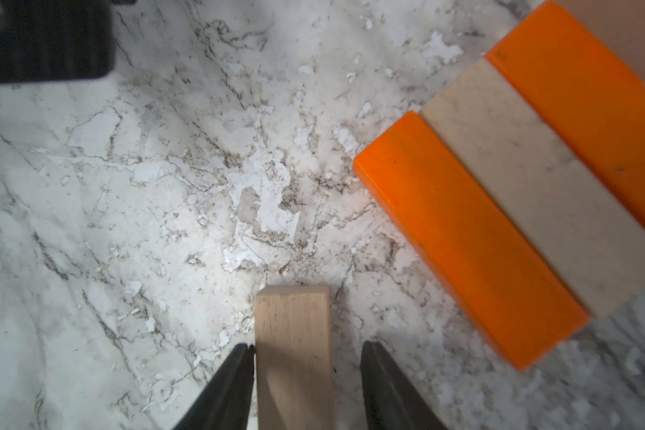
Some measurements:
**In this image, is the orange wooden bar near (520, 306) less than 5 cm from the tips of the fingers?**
No.

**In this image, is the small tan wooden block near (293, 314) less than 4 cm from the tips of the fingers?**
Yes.

